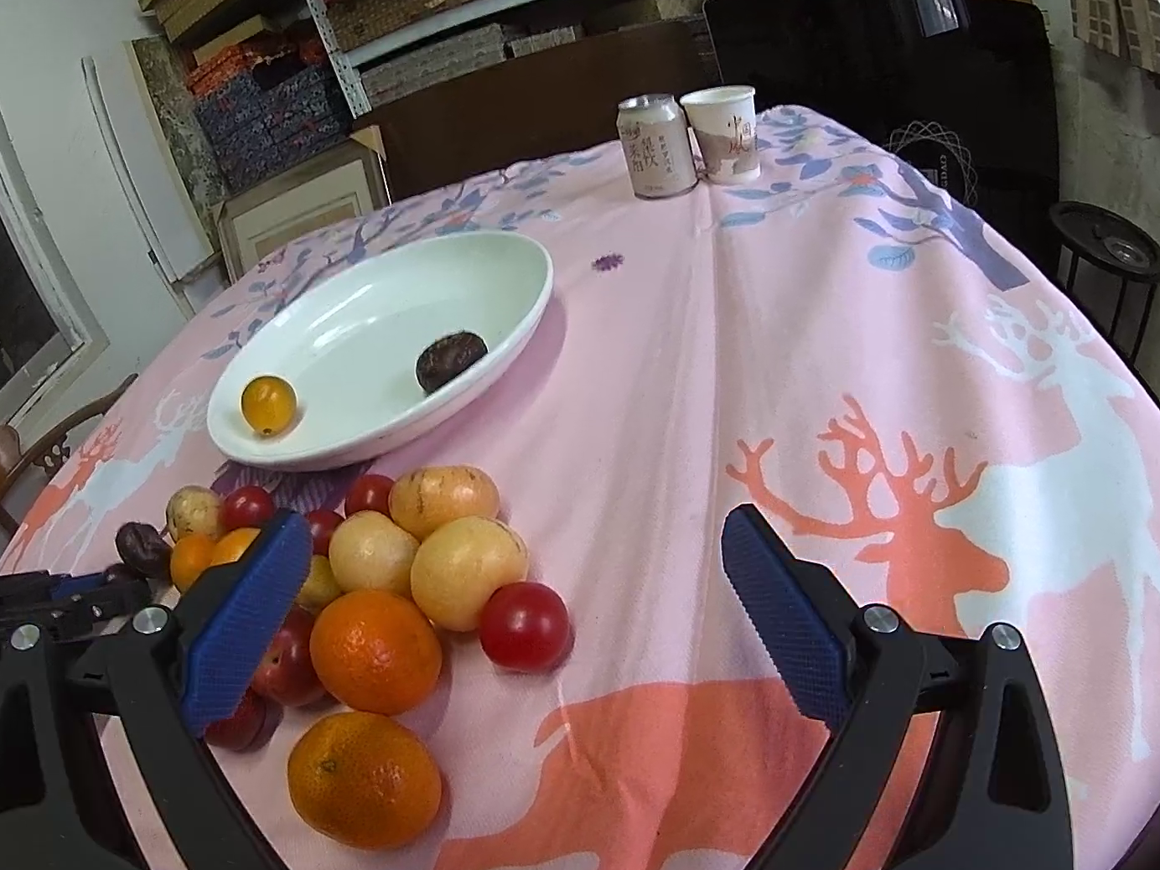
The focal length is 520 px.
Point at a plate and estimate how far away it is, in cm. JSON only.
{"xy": [345, 344], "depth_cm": 38.5}
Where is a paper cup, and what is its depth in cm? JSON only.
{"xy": [722, 117], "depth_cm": 39.1}
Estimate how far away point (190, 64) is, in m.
1.262
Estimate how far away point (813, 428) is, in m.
0.183
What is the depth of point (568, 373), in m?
0.280
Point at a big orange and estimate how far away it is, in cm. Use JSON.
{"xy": [373, 647], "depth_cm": 13.6}
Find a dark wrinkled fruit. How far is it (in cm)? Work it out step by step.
Pixel: (453, 352)
Edge pixels: (417, 378), (479, 337)
Apparent size = √((479 − 417)² + (378 − 337)²) = 74 px
Actual size ≈ 4.0 cm
Distance from the camera = focal length × actual size ÷ apparent size = 520 × 4.0 ÷ 74 = 28.1 cm
